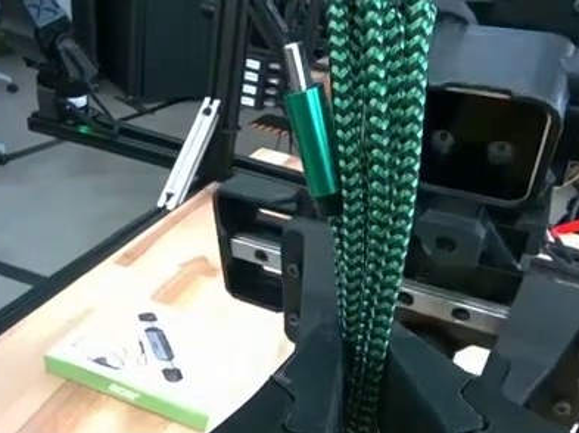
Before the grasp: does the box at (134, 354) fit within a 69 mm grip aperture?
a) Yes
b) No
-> b
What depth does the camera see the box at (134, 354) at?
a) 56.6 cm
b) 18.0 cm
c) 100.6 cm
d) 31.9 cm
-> d
